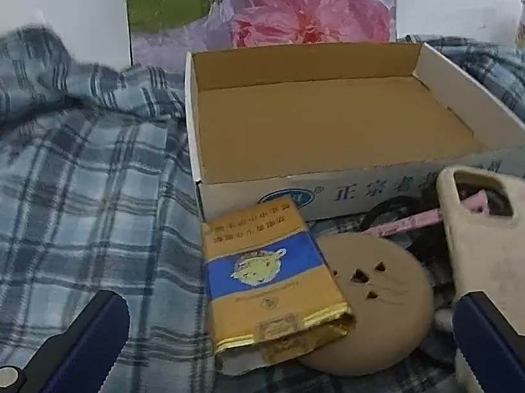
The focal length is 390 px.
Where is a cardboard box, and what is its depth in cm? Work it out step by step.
Pixel: (279, 304)
Endpoints: (210, 301), (326, 265)
Span in the image = √((326 - 210)² + (301 - 265)²) = 121 px
True span ≈ 5.1 cm
Depth = focal length × true span / span in the image = 390 × 5.1 / 121 = 16.4 cm
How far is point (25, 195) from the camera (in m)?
0.222
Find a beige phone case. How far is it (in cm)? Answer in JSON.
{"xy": [506, 258], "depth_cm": 17.0}
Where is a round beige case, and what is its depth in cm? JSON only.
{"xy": [382, 281], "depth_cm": 18.2}
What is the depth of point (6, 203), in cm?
21.2
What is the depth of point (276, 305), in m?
0.150
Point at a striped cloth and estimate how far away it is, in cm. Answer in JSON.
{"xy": [52, 189], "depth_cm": 23.4}
